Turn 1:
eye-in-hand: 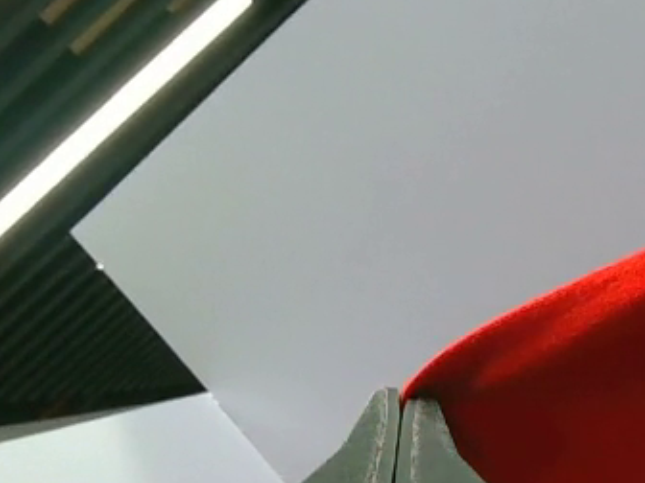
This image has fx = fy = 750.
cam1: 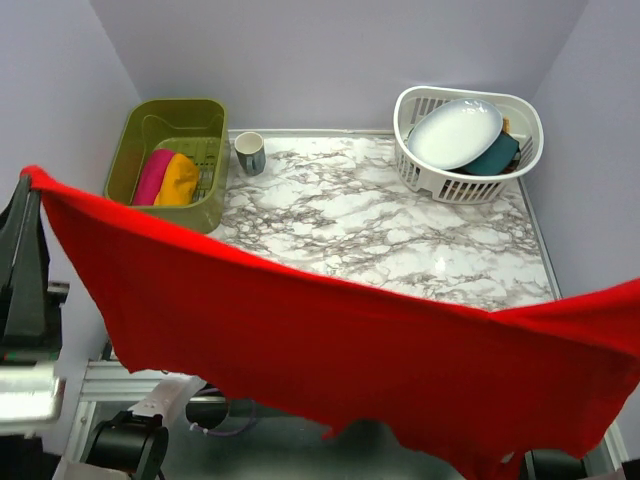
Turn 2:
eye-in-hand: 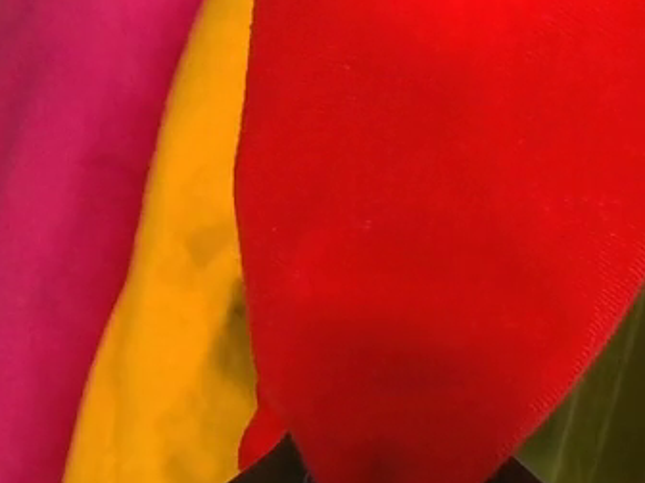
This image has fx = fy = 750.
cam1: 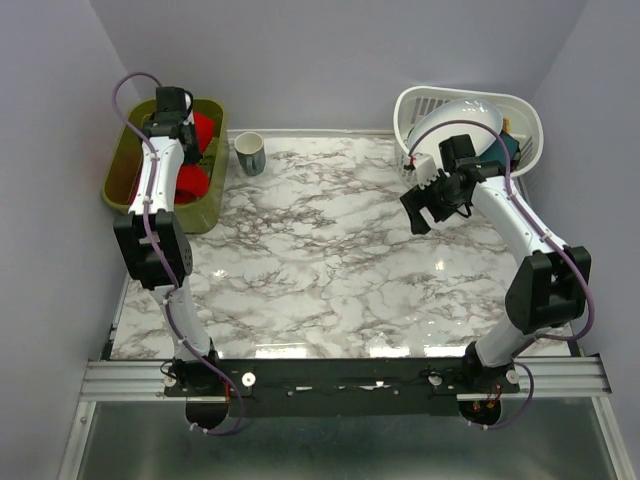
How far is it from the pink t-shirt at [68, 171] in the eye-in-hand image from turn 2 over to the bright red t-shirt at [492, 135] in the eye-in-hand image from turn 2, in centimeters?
19.5 cm

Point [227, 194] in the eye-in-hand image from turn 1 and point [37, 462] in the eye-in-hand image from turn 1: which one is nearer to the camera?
point [37, 462] in the eye-in-hand image from turn 1

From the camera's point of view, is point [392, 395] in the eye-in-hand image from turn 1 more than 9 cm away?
yes

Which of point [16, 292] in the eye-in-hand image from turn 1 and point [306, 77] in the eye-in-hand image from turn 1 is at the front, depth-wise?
point [306, 77] in the eye-in-hand image from turn 1

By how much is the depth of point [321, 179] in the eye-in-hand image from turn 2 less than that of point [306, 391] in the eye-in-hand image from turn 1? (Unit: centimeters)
80.9 cm

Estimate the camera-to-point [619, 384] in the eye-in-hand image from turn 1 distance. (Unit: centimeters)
14.5 cm

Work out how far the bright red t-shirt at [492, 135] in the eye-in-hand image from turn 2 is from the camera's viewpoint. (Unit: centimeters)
8.0 cm

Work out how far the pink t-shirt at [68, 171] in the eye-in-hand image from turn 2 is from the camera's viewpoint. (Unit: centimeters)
25.0 cm

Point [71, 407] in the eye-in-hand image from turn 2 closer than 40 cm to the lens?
yes

